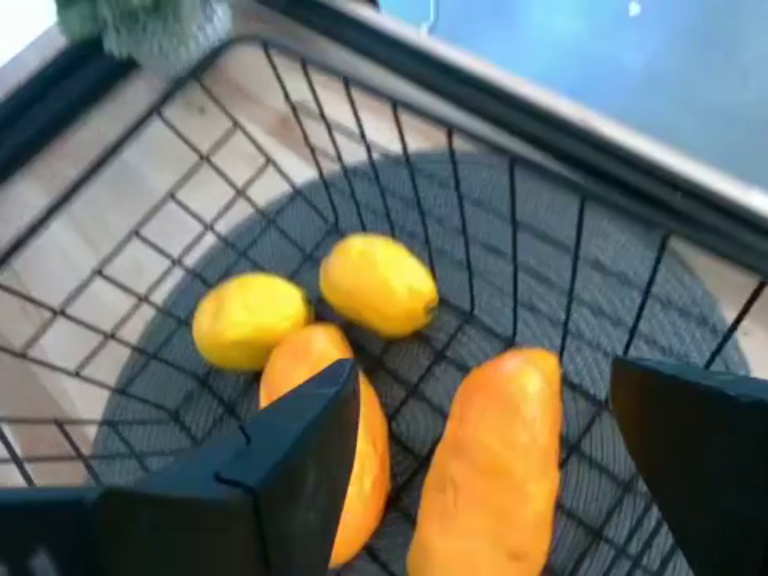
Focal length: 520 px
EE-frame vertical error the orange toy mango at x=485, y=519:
down 9.9 centimeters
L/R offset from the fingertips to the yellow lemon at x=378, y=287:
left 4.2 centimeters
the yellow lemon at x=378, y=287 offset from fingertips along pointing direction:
15.2 centimeters
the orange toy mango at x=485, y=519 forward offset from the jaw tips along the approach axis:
6.1 centimeters
